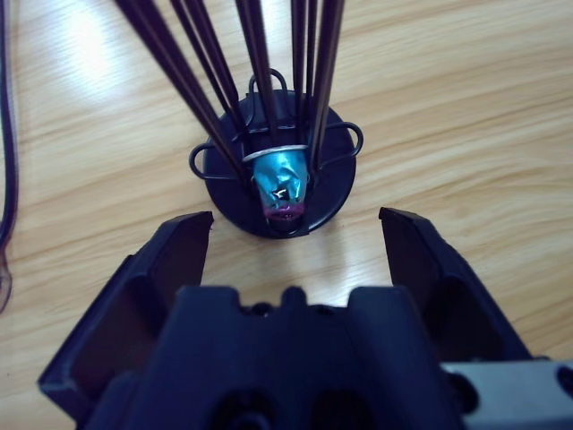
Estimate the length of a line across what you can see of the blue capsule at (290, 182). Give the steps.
Actual span: about 2.8 cm
Opposite edges: (258, 189), (308, 179)
Span in the image = sqrt((308 - 258)^2 + (189 - 179)^2) = 51 px
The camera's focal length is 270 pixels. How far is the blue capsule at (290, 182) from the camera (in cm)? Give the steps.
Distance = focal length * actual span / span in the image = 270 * 2.8 / 51 = 14.8 cm
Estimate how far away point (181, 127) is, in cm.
20.4
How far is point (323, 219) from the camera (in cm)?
18.6
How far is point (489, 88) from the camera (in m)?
0.203
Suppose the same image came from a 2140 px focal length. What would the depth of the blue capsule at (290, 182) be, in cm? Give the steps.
Distance = focal length * actual span / span in the image = 2140 * 2.8 / 51 = 117.5 cm
